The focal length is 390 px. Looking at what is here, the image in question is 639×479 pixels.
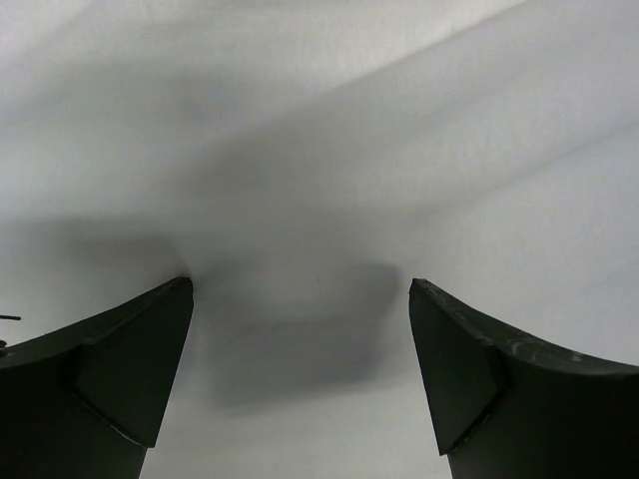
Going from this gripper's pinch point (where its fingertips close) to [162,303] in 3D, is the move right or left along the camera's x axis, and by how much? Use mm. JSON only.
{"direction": "left", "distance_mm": 42}

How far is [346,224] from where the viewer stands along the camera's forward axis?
15.3 cm

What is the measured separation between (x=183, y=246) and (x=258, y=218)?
30 millimetres

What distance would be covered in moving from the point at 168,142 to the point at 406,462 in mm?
200

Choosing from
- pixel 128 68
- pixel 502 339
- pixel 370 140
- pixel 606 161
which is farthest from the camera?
pixel 606 161

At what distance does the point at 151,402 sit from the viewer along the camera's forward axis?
0.376ft

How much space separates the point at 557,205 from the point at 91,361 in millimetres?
180

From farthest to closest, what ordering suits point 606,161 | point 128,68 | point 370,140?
1. point 606,161
2. point 370,140
3. point 128,68

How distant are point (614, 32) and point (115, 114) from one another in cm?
18.1

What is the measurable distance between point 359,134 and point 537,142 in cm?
7.4

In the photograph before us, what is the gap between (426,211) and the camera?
0.516 feet

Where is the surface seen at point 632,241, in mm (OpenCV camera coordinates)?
(152, -1, 183)

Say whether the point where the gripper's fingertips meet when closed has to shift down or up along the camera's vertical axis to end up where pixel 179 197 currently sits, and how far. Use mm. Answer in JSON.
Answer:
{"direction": "up", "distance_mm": 33}

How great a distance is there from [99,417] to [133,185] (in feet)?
0.251

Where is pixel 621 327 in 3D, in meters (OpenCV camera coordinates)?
(0.163, 0.044, 0.204)

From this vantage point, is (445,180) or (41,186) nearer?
(41,186)

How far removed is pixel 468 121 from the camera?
14.7 centimetres

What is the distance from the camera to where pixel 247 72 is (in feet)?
0.419

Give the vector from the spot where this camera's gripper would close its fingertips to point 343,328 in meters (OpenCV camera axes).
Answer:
(0.019, 0.021, 0.022)

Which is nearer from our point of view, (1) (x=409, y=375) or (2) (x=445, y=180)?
(2) (x=445, y=180)

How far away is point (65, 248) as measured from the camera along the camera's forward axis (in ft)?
0.451

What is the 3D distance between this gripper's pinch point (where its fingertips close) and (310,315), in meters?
0.022

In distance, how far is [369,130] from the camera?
0.142 m

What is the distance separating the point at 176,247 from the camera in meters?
0.144

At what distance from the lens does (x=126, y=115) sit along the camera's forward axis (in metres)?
0.126

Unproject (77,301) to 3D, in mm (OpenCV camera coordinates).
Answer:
(-88, 22, 145)

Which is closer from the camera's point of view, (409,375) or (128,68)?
(128,68)
